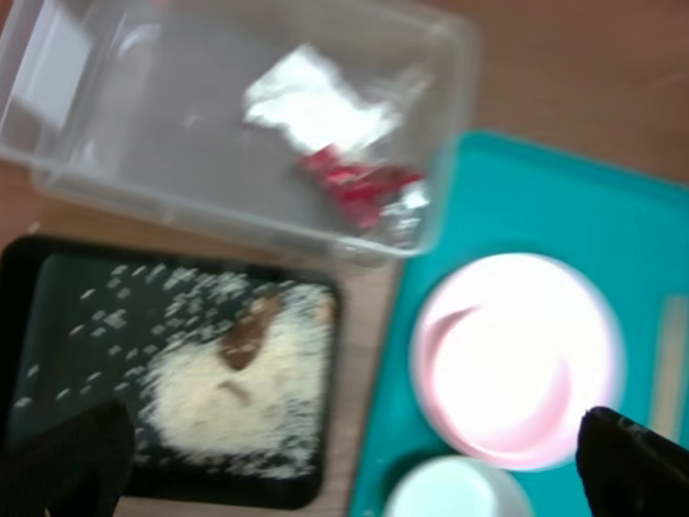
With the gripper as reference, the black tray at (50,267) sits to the left.
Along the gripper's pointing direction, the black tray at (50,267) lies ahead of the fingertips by 10.9 in.
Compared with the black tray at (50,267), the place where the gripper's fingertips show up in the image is lower.
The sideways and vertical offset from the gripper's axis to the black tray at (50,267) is 10.2 in to the left and 4.2 in down.
